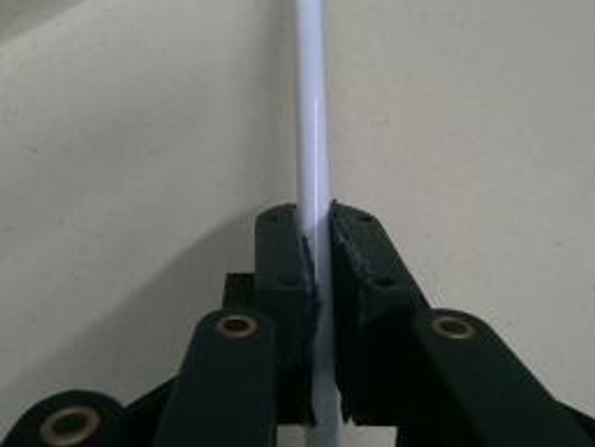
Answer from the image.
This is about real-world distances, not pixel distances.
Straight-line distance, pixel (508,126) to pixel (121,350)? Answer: 0.12 metres.
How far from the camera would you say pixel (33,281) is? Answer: 0.10 metres.
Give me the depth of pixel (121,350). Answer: 0.10 metres.
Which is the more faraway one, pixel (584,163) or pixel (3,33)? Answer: Pixel (584,163).
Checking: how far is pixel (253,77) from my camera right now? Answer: 0.13 metres.
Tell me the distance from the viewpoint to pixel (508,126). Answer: 0.15 metres.
